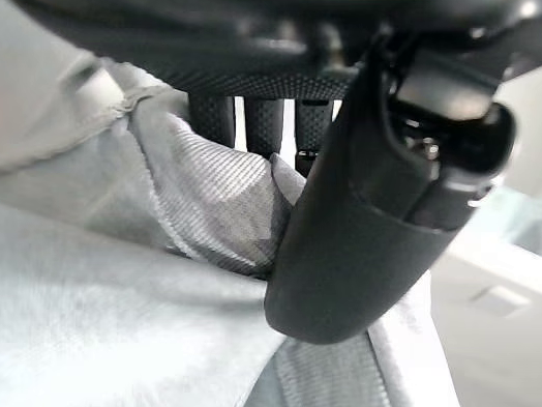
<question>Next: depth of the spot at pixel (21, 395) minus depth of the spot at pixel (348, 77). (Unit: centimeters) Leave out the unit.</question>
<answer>4.3</answer>
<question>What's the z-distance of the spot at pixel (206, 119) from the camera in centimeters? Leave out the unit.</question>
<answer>9.1</answer>
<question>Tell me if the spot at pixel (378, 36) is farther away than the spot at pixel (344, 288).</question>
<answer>No</answer>
